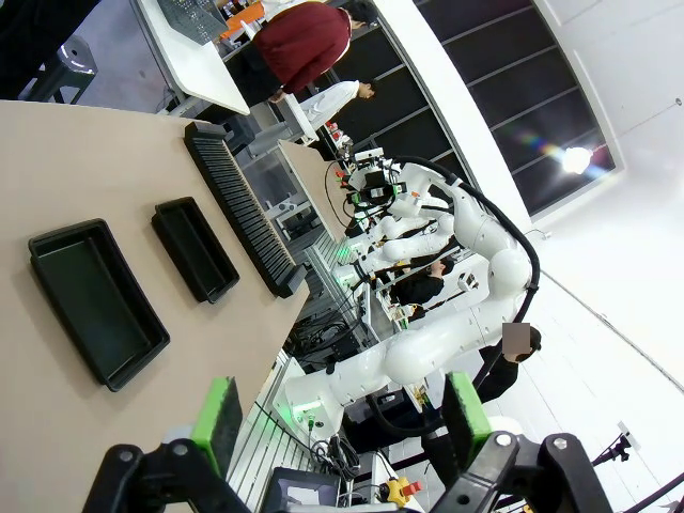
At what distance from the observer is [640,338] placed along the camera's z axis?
2.413 metres

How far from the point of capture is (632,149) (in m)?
3.694

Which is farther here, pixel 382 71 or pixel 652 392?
pixel 382 71

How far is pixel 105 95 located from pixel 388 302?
248.0 centimetres

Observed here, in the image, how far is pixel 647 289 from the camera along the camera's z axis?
268.8 centimetres

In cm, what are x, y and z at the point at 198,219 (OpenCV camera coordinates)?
(-27.6, -8.2, 70.5)

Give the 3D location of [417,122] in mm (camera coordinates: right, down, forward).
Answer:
(954, -1769, 4613)

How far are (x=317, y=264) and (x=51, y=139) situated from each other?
156.3cm

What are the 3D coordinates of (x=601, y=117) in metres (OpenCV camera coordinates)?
(3.411, -1.910, 4.021)

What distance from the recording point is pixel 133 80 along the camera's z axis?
2461mm

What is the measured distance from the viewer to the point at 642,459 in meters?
1.668

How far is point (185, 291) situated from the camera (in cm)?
60.5

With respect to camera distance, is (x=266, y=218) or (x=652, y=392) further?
(x=652, y=392)

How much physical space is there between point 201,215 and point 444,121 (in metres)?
4.454

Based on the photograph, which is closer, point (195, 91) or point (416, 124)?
point (195, 91)

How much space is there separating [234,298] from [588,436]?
2.676 m

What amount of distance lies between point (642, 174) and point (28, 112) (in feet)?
17.764

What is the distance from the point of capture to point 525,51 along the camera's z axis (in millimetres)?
4168

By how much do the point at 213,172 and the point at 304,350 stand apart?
1.740 meters

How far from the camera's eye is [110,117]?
0.580 m

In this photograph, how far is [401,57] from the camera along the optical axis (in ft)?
14.353

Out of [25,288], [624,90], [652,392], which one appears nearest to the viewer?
[25,288]

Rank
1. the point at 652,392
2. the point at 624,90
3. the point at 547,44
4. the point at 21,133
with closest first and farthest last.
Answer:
the point at 21,133 → the point at 652,392 → the point at 624,90 → the point at 547,44
